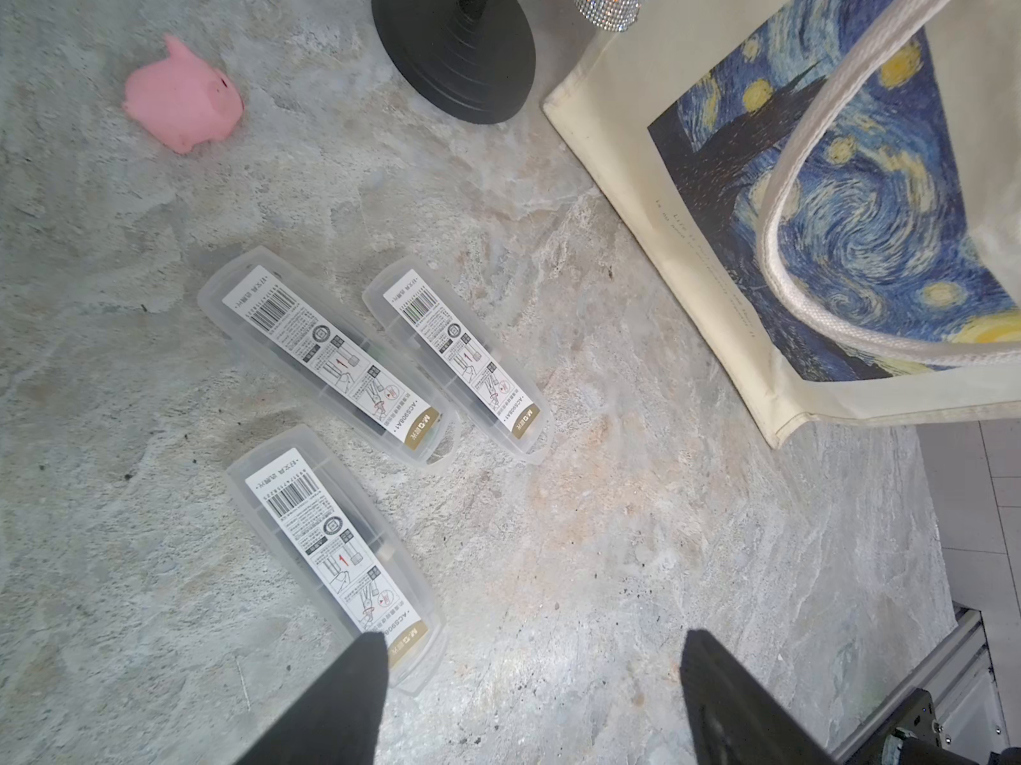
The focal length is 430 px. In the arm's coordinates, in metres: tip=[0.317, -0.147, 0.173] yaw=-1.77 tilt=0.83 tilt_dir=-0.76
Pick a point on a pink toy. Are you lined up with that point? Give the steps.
Pink toy: pixel (184, 102)
Where the gripper would land if lowered vertically: (394, 563)
Gap right in the image ≈ -0.108 m
Gap up in the image ≈ 0.195 m
Image right, in the arm's axes = (cos(yaw), sin(yaw)) = (cos(-1.77), sin(-1.77)) = (-0.198, -0.980)
Image up, in the arm's axes = (-sin(yaw), cos(yaw)) = (0.980, -0.198)
Move = gap right × image right + gap up × image up = -0.108 × (-0.198, -0.980) + 0.195 × (0.980, -0.198) = (0.212, 0.067) m
New position = tip + move = (0.317, -0.147) + (0.212, 0.067) = (0.529, -0.080) m
Distance to move = √(0.212² + 0.067²) = 0.222 m
Lined up (within 0.02 m)? 0.222 ≥ 0.02, so no
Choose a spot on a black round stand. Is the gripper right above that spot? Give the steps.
Black round stand: pixel (461, 46)
Where the gripper would land if lowered vertically: (394, 563)
Gap right in the image ≈ 0.019 m
Gap up in the image ≈ 0.299 m
Image right, in the arm's axes = (cos(yaw), sin(yaw)) = (cos(-1.77), sin(-1.77)) = (-0.198, -0.980)
Image up, in the arm's axes = (-sin(yaw), cos(yaw)) = (0.980, -0.198)
Move = gap right × image right + gap up × image up = 0.019 × (-0.198, -0.980) + 0.299 × (0.980, -0.198) = (0.289, -0.078) m
New position = tip + move = (0.317, -0.147) + (0.289, -0.078) = (0.606, -0.225) m
Distance to move = √(0.289² + (-0.078)²) = 0.299 m
Lined up (within 0.02 m)? 0.299 ≥ 0.02, so no
